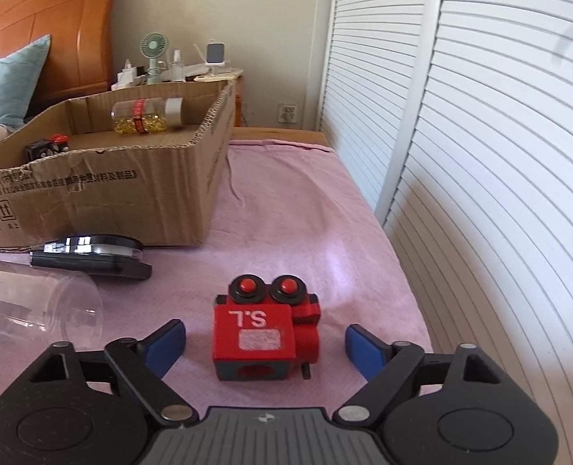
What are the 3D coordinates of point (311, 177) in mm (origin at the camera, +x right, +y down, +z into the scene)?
(25, -55, 294)

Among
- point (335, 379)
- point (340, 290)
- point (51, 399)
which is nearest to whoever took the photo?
point (51, 399)

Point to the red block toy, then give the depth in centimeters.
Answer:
(266, 335), 12.7 centimeters

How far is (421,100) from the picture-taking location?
1.467 ft

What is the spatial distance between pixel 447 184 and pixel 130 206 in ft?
1.364

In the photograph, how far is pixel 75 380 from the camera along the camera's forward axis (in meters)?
0.055

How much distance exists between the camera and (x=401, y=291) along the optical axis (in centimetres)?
18.9

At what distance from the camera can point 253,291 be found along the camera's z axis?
13.9 cm

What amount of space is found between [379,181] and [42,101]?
125.6 cm

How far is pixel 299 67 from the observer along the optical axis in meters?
1.147

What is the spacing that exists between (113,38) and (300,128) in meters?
0.939

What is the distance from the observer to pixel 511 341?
0.850 ft

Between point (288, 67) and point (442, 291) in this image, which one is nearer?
point (442, 291)

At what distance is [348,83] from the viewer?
88.4cm

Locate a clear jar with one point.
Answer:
(31, 303)

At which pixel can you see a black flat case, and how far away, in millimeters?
[91, 258], 133 millimeters

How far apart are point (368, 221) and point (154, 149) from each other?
0.178m

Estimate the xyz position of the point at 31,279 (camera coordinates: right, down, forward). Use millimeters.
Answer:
(-127, 21, 108)

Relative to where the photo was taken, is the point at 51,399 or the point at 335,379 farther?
the point at 335,379

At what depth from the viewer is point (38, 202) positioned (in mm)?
157
